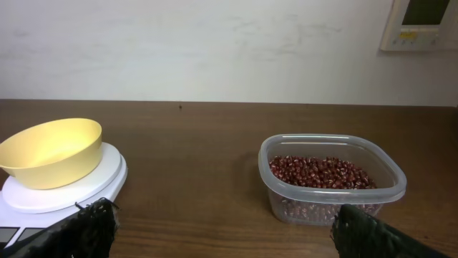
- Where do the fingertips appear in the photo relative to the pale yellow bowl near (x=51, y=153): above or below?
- below
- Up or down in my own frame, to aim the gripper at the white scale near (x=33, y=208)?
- down
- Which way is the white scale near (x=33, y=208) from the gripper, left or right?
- left
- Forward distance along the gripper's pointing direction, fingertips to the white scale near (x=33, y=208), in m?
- around 0.134 m
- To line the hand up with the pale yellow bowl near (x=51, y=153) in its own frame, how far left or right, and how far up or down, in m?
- left 0.264 m, then down 0.106 m
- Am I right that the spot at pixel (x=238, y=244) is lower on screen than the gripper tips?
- yes
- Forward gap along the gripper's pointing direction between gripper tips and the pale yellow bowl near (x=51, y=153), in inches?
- around 8.8 in
